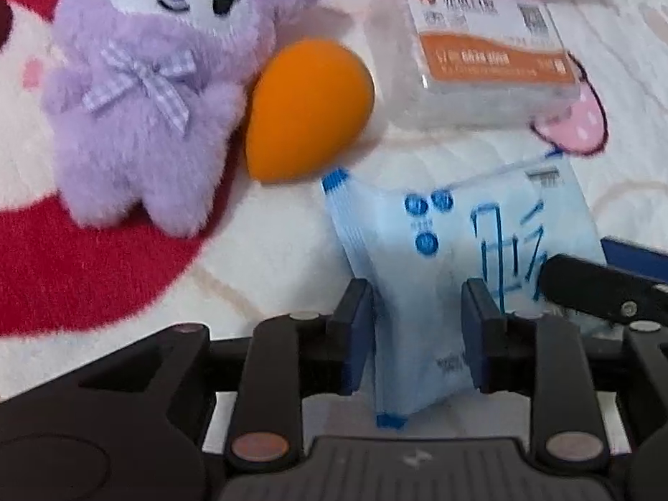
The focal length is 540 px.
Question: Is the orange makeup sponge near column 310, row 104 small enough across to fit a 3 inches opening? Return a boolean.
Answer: true

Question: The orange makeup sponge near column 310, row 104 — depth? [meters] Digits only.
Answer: 0.180

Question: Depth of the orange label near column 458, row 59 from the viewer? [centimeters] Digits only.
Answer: 22.4

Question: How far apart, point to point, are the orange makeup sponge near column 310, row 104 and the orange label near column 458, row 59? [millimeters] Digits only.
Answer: 74

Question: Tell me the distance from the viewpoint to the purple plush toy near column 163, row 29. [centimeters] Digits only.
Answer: 15.5

